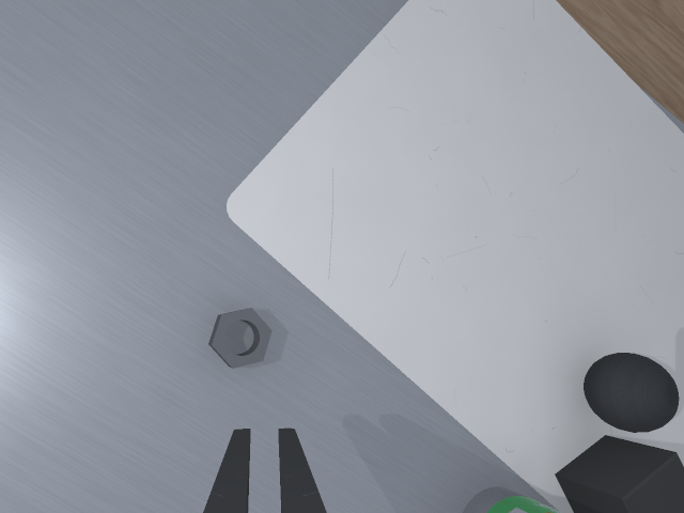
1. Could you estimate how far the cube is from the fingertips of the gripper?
roughly 204mm
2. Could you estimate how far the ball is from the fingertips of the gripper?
roughly 207mm
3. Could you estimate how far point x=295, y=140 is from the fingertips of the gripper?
roughly 157mm
